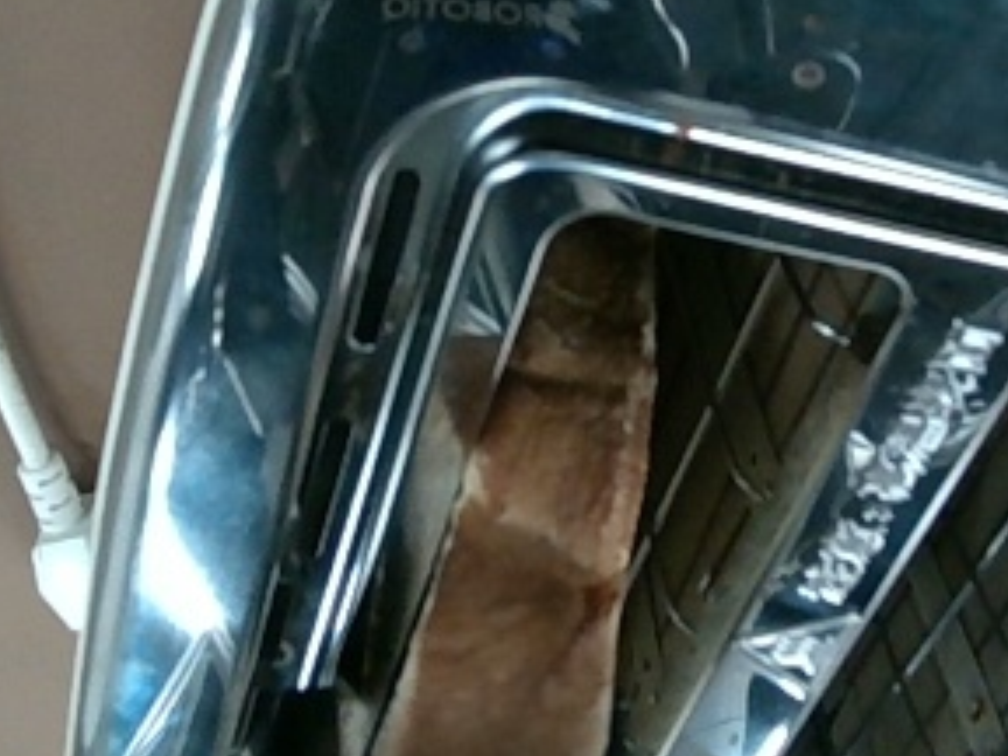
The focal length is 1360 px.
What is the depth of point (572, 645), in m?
0.127
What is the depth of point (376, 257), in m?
0.123
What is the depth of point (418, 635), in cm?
12.5
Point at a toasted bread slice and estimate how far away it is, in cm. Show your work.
Position in the image: (537, 621)
Edges: (416, 639), (613, 688)
Apparent size = √((613 − 416)² + (688 − 639)²) = 203 px
Actual size ≈ 1.9 cm
Distance from the camera = focal length × actual size ÷ apparent size = 1360 × 1.9 ÷ 203 = 12.7 cm
